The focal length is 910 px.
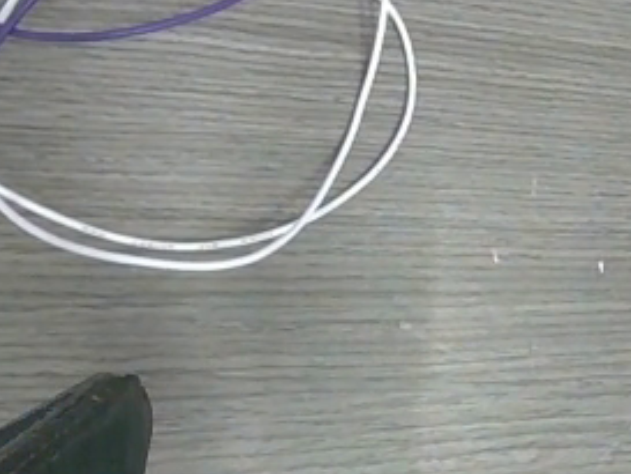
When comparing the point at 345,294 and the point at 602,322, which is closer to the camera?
the point at 345,294

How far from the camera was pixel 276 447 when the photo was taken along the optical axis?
230mm

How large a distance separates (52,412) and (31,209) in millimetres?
85

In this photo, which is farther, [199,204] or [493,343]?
[493,343]

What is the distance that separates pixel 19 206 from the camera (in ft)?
0.705

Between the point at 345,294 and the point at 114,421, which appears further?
the point at 345,294

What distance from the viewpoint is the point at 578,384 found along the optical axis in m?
0.254

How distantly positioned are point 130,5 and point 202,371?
0.288ft

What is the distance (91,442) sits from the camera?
5.03 inches

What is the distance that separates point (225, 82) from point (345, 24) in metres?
0.035

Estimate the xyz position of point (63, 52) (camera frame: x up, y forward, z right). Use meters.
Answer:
(0.042, 0.217, -0.056)

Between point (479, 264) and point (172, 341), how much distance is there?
0.084 metres

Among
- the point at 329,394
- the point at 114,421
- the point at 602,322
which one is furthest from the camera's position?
the point at 602,322

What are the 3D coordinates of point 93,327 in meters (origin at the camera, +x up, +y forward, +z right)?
(-0.021, 0.219, -0.051)

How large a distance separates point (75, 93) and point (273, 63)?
0.047m

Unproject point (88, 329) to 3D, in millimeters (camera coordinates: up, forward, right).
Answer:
(-22, 219, -52)

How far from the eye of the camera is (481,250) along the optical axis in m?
0.245

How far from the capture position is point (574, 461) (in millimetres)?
254

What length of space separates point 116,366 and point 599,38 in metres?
0.158

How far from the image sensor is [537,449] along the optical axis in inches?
9.85

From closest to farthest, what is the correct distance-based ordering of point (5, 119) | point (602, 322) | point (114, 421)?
point (114, 421) < point (5, 119) < point (602, 322)

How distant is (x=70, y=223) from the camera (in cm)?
20.6

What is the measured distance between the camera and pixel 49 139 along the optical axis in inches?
8.51
